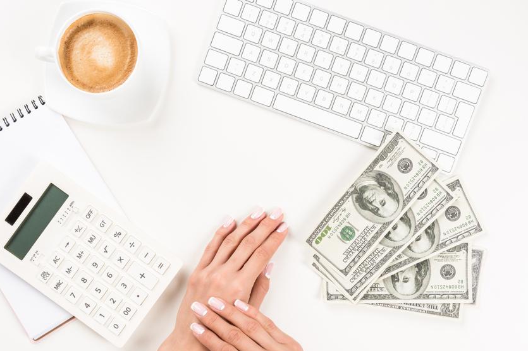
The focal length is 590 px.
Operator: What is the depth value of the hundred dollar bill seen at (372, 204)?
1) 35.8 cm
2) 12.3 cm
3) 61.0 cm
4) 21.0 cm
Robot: 3)
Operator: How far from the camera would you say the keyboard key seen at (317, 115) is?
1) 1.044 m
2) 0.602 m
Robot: 2)
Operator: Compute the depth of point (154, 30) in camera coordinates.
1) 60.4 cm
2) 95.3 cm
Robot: 1)
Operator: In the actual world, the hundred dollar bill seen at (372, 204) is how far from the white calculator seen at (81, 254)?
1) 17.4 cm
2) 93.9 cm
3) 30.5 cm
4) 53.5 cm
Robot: 3)
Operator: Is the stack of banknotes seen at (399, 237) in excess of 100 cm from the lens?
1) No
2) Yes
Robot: 1)
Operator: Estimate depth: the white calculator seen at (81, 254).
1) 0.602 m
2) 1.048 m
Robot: 1)
